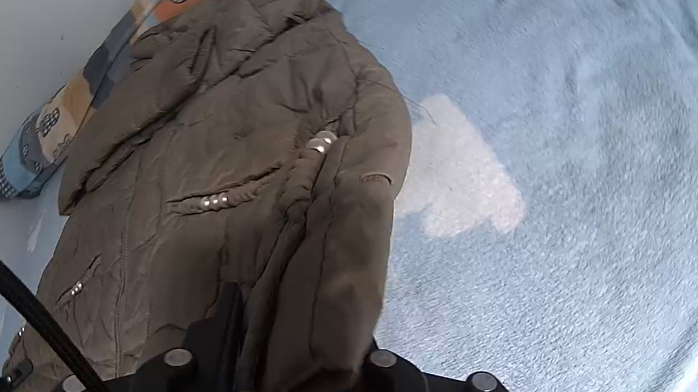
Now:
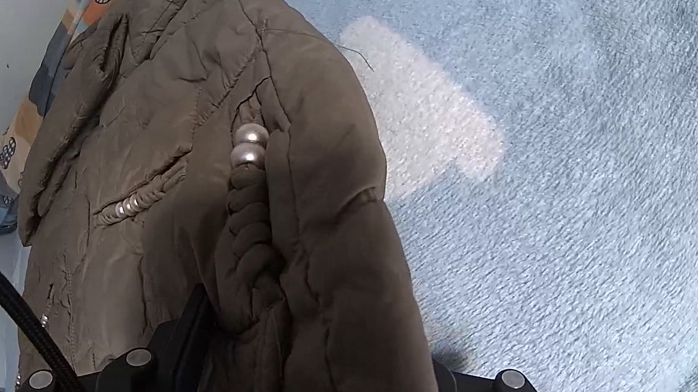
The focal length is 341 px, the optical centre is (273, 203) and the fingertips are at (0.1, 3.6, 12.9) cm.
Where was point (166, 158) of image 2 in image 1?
[264, 168]
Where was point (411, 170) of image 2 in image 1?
[459, 218]
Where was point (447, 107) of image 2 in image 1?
[491, 178]
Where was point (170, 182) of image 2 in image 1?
[264, 188]
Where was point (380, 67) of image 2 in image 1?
[448, 138]
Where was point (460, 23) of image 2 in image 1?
[510, 118]
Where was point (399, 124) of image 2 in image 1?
[455, 184]
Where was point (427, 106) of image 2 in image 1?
[477, 175]
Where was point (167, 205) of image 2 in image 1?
[256, 206]
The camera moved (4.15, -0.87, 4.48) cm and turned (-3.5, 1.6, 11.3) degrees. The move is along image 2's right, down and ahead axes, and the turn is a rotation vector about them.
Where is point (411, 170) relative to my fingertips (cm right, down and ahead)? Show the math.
Same point in image 1: (459, 218)
Lens distortion: too large to triangulate
Estimated depth ≈ 11.8 cm
Right of the camera ≈ 5.1 cm
Down from the camera ≈ -1.2 cm
Offset = (right, down, depth) − fingertips = (5.1, -1.2, 11.8) − (0.1, 3.6, 12.9) = (5.0, -4.8, -1.1) cm
Would the fingertips close on that exact spot? no
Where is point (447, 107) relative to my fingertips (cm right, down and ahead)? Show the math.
Same point in image 1: (491, 178)
Lens distortion: too large to triangulate
Estimated depth ≈ 11.3 cm
Right of the camera ≈ 6.6 cm
Down from the camera ≈ -3.7 cm
Offset = (right, down, depth) − fingertips = (6.6, -3.7, 11.3) − (0.1, 3.6, 12.9) = (6.5, -7.3, -1.6) cm
Would the fingertips close on that exact spot? no
